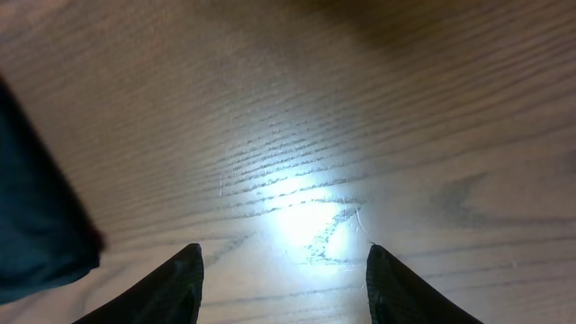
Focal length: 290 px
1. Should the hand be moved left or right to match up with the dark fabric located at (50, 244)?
left
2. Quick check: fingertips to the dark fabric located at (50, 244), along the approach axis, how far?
3.8in
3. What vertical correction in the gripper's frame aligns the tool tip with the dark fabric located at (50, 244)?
2.9in down
